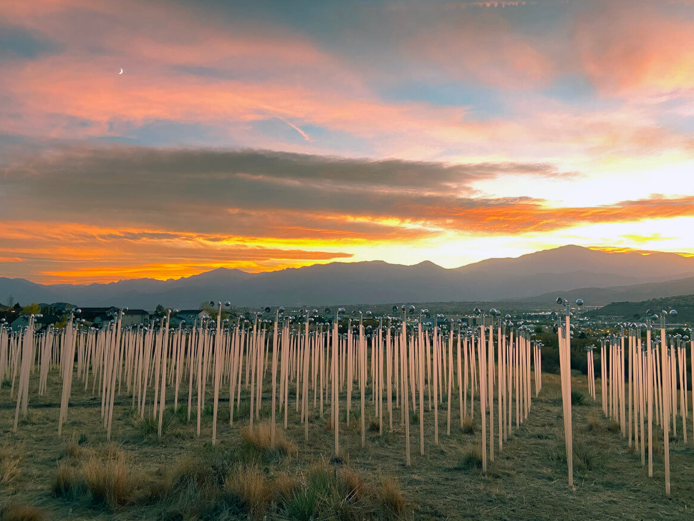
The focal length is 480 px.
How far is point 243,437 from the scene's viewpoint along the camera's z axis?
1135 cm

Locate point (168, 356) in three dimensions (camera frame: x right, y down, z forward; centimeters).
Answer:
(-1489, 808, 4014)

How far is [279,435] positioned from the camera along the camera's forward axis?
465 inches

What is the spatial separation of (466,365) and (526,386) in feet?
13.5

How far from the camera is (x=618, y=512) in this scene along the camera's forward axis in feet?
26.6

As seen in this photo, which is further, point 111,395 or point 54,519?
point 111,395

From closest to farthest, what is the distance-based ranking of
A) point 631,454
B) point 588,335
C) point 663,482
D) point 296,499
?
point 296,499, point 663,482, point 631,454, point 588,335

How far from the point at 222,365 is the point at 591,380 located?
59.6 feet

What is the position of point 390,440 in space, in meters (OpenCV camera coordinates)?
(1.18, 4.86, 12.99)

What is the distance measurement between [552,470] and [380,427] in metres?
4.63

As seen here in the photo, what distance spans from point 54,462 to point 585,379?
30.5m

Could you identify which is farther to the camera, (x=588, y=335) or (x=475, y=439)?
(x=588, y=335)

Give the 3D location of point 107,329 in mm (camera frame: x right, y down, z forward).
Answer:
(-9882, 2852, 19825)

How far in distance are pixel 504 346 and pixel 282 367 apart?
6438mm

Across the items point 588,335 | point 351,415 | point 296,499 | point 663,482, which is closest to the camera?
point 296,499

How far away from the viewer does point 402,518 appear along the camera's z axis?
730 cm

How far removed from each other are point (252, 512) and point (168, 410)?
29.9 ft

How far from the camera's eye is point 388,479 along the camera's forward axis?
26.0 feet

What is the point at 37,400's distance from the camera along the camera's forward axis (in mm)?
19232

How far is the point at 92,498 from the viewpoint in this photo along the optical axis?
795 centimetres

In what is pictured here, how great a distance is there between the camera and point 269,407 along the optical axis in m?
17.1

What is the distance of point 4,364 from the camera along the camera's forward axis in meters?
25.1

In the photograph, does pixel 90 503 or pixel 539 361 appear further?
pixel 539 361
